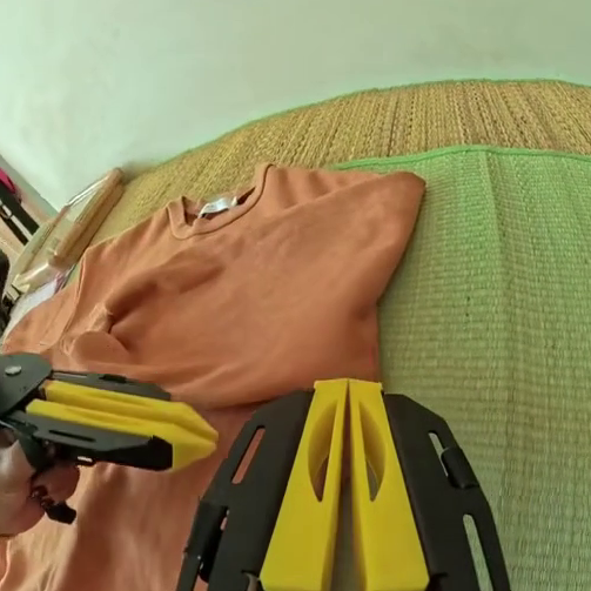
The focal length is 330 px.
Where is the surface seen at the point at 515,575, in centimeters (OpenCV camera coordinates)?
(13.2, 16.1, 11.8)

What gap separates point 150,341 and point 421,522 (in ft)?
1.332

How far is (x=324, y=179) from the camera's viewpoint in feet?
1.458

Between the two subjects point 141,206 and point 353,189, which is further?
point 141,206

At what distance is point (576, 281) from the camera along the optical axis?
22.9cm

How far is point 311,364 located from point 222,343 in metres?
0.126

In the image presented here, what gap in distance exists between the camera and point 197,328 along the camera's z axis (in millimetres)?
380

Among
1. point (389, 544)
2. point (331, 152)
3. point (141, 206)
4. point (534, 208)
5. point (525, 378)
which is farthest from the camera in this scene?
point (141, 206)

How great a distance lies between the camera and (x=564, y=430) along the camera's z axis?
0.536 feet

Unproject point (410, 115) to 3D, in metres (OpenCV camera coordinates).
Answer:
(0.183, -0.324, 0.530)

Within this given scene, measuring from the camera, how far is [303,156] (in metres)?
0.567

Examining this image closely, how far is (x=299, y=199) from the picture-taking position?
440mm

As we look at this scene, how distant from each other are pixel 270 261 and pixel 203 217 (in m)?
0.236

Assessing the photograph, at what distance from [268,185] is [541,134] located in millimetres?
405

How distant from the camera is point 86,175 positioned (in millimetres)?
1098

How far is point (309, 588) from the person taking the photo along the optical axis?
0.151ft

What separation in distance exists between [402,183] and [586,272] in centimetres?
21.5

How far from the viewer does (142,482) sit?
0.919 ft

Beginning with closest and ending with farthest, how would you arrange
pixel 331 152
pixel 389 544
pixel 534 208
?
pixel 389 544 → pixel 534 208 → pixel 331 152

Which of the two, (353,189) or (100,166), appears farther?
(100,166)

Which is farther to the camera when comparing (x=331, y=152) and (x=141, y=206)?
(x=141, y=206)

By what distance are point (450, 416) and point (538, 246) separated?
7.75 inches

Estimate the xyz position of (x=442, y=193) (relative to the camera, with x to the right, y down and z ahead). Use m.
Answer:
(0.164, -0.127, 0.363)
